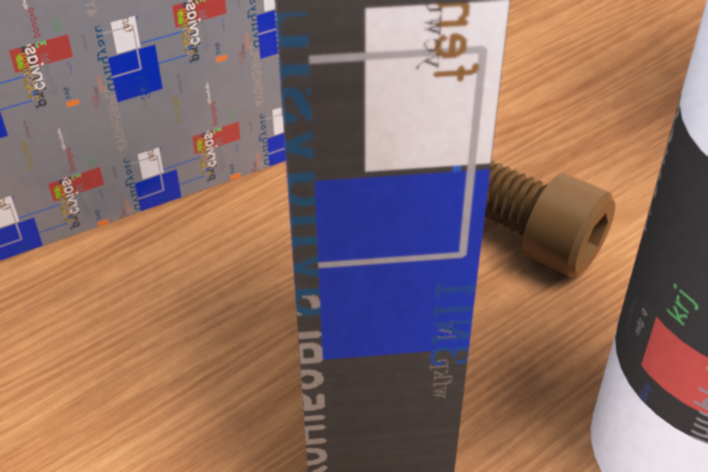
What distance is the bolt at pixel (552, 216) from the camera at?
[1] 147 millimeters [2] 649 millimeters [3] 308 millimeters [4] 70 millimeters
3
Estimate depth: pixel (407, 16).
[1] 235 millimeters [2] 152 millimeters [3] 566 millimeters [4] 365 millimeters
2
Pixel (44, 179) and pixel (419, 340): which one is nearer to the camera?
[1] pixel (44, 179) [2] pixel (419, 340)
2
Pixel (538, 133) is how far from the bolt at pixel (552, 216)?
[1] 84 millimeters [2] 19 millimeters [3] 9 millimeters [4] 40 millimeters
1
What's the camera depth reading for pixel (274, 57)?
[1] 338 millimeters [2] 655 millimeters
1
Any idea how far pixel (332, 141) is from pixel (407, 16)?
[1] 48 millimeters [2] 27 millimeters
2
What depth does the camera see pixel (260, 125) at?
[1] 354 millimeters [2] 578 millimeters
1
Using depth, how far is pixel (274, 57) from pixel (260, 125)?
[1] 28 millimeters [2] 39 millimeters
1
